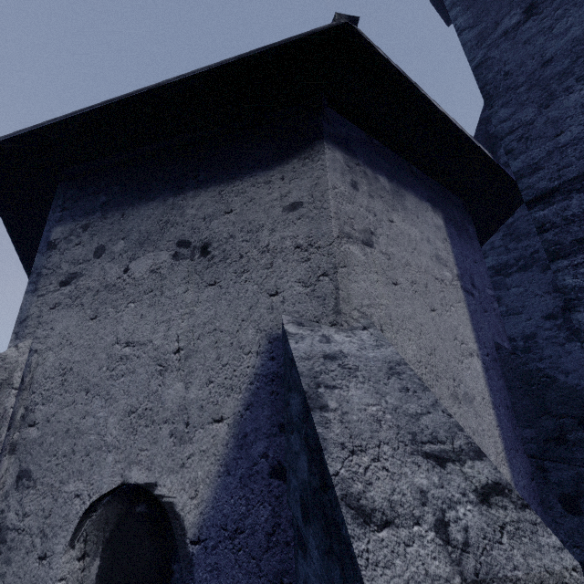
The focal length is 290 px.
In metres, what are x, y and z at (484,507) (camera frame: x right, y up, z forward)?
(0.68, -0.76, 1.03)

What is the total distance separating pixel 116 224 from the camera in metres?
3.10

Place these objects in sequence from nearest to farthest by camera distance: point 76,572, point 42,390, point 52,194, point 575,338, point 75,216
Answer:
point 76,572 → point 42,390 → point 75,216 → point 52,194 → point 575,338

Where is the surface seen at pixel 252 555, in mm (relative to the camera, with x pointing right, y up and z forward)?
(-240, -1593, 1767)

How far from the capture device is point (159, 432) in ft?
7.18

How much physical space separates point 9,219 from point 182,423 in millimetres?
4332

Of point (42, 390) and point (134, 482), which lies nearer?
point (134, 482)

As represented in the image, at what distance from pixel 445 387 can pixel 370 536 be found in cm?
201

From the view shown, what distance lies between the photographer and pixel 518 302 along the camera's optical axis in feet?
17.2

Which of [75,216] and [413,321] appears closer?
[413,321]

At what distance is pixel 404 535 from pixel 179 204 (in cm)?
301

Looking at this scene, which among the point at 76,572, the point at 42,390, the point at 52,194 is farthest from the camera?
the point at 52,194

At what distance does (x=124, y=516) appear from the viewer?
7.17 feet

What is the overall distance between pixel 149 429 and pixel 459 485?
207 centimetres

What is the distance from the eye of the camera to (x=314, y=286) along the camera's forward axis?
2246mm

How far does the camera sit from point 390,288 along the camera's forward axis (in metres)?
2.58

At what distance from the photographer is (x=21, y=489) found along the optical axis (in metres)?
2.34

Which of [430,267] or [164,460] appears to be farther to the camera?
[430,267]

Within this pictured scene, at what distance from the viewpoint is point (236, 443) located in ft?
6.59

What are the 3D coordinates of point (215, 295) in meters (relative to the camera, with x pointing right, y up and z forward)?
(-0.64, -0.03, 2.46)

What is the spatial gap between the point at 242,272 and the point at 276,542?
6.06ft

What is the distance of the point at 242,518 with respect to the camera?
6.06ft

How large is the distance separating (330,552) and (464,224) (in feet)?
14.1
